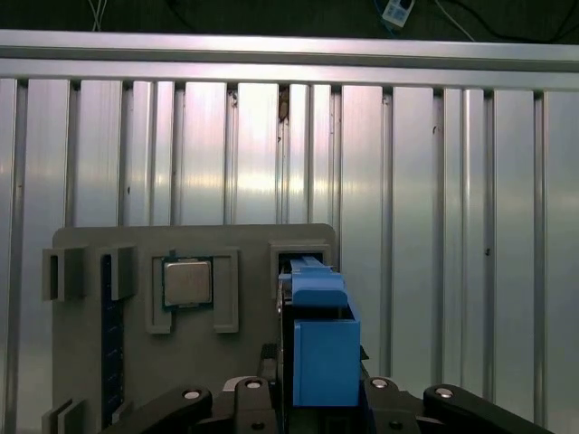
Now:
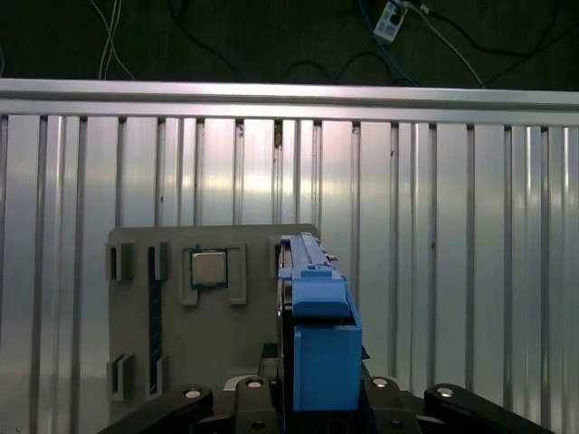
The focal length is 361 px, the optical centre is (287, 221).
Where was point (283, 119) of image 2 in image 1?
[291, 84]
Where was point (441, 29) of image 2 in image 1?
[455, 14]
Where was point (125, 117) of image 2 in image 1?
[79, 80]
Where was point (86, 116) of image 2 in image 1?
[26, 78]
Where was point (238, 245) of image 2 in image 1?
[228, 252]
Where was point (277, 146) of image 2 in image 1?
[282, 121]
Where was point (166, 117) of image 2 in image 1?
[134, 81]
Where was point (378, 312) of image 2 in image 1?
[417, 342]
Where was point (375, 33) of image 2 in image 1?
[384, 17]
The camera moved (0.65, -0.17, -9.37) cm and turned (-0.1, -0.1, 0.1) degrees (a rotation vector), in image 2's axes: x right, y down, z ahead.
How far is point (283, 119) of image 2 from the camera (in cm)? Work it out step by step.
Same point in image 1: (291, 84)
Lens distortion: small
With the camera's turn undone = (291, 84) rotated by (0.1, 0.1, -0.1) degrees = (291, 83)
Shift in y = 83 - 119 = -36 px
Pixels from centre = 83 - 221 = -138 px
Depth = (focal length * move down - pixels from centre * move ahead) / shift = (361 * (-0.17) - (-138) * (-9.37)) / (-36) = (-61.37 - 1293.06) / (-36) = -1354.43 / (-36) = 37.6 cm
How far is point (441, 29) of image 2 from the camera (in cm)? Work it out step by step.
Same point in image 1: (455, 14)
Lens distortion: small
With the camera's turn undone = (455, 14) rotated by (0.1, 0.1, -0.1) degrees = (456, 13)
Shift in y = 13 - 29 = -16 px
Pixels from centre = 13 - 221 = -208 px
Depth = (focal length * move down - pixels from centre * move ahead) / shift = (361 * (-0.17) - (-208) * (-9.37)) / (-16) = (-61.37 - 1948.96) / (-16) = -2010.33 / (-16) = 125.6 cm
